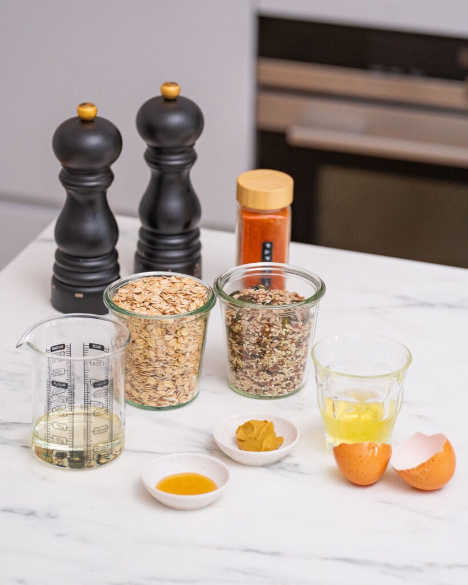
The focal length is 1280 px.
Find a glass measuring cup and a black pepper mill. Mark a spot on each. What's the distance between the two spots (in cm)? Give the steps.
Glass measuring cup: at (77, 389), depth ≈ 93.0 cm
Black pepper mill: at (84, 213), depth ≈ 109.1 cm
Difference in the image plane ≈ 13.9 cm
Depth difference = 109.1 − 93.0 = 16.1 cm
Straight-line distance = √(difference in the image plane² + depth difference²) = √(13.9² + 16.1²) = 21.3 cm
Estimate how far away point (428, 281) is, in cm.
120.2
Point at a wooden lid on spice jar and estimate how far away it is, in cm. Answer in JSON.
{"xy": [264, 189], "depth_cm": 109.0}
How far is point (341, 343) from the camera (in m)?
0.981
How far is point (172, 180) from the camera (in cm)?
113.1
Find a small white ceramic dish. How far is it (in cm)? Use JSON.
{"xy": [185, 467], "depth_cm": 90.6}
